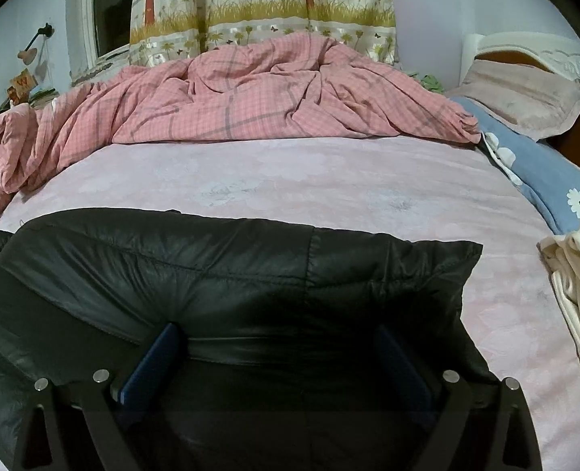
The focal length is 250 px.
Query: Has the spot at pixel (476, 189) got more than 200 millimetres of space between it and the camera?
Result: yes
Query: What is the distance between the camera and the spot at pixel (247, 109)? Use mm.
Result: 367 millimetres
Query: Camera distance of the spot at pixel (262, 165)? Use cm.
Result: 30.9 centimetres
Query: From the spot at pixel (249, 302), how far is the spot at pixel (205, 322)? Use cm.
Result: 2.5 centimetres
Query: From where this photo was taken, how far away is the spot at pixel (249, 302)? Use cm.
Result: 10.6 centimetres
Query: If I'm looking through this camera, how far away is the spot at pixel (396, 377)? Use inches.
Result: 3.3 inches
